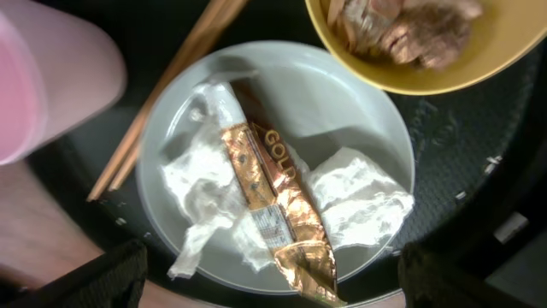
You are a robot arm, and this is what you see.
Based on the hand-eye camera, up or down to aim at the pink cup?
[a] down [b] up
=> b
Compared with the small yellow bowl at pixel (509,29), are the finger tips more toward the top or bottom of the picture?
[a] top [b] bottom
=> b
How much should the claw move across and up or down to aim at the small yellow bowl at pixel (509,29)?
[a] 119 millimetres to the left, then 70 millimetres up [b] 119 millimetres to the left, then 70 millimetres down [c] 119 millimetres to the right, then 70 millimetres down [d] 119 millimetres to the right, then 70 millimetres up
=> d
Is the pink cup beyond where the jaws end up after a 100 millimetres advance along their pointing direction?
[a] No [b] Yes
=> a
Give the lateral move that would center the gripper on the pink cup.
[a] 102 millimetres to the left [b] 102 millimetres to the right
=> a
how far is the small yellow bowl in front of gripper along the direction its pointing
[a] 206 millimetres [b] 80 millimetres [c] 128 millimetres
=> b
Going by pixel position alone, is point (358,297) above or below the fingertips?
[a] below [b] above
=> a
